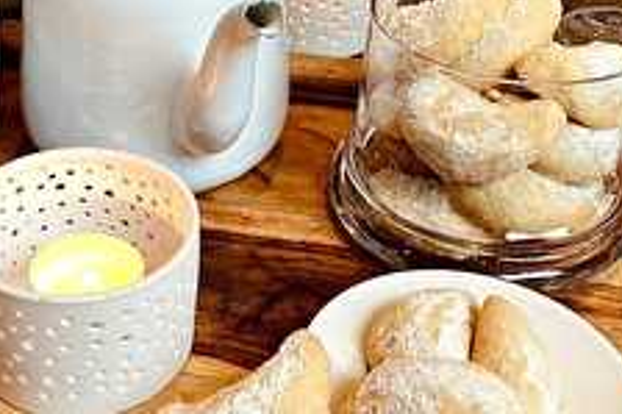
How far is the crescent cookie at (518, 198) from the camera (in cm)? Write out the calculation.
Edge pixels: (452, 202), (609, 203)
Real size: about 6.0 cm
Size in pixels = sqrt((609 - 452)^2 + (203 - 202)^2) = 157 px
Focal length: about 1370 px
Depth = focal length * real size / size in pixels = 1370 * 6.0 / 157 = 52.4 cm
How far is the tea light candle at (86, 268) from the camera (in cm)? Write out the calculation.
Edge pixels: (27, 264), (145, 264)
Real size: about 4.3 cm
Size in pixels = 145 - 27 = 118 px
Depth = focal length * real size / size in pixels = 1370 * 4.3 / 118 = 49.9 cm
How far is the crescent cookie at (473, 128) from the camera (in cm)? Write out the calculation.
Edge pixels: (407, 82), (513, 173)
Real size: about 5.2 cm
Size in pixels = sqrt((513 - 407)^2 + (173 - 82)^2) = 140 px
Depth = focal length * real size / size in pixels = 1370 * 5.2 / 140 = 50.9 cm
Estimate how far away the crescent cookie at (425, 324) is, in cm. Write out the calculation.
Edge pixels: (365, 335), (472, 325)
Real size: about 3.7 cm
Size in pixels = sqrt((472 - 365)^2 + (335 - 325)^2) = 107 px
Depth = focal length * real size / size in pixels = 1370 * 3.7 / 107 = 47.4 cm
